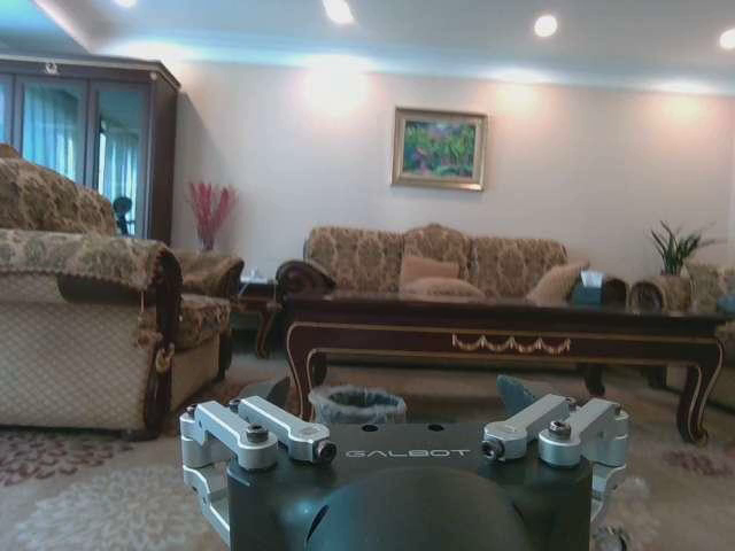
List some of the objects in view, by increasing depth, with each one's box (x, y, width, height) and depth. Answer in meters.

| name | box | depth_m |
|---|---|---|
| brown floral sofa | [0, 147, 242, 289] | 1.469 |
| dark wooden coffee table | [286, 292, 438, 152] | 1.650 |
| brown floral sofa | [628, 263, 107, 146] | 2.543 |
| beige cushion | [402, 277, 83, 21] | 2.935 |
| wooden side table | [231, 280, 50, 78] | 2.948 |
| beige cushion | [527, 262, 62, 41] | 3.148 |
| dark wooden cabinet | [0, 55, 180, 188] | 3.330 |
| beige cushion | [400, 255, 59, 35] | 3.421 |
| brown floral sofa | [277, 224, 290, 74] | 3.471 |
| pink flower vase | [188, 181, 50, 69] | 3.630 |
| green potted plant | [651, 222, 66, 54] | 3.715 |
| framed colorful painting | [392, 108, 96, 83] | 3.814 |

